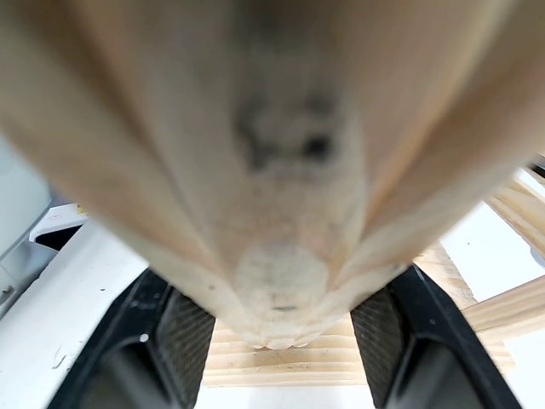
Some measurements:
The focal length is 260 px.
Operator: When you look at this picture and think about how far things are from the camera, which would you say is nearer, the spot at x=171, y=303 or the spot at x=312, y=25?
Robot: spot at x=312, y=25
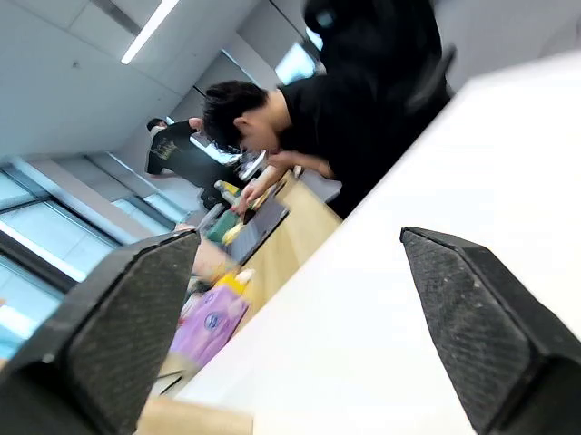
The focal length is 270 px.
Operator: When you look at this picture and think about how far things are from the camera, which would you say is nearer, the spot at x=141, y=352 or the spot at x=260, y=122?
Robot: spot at x=141, y=352
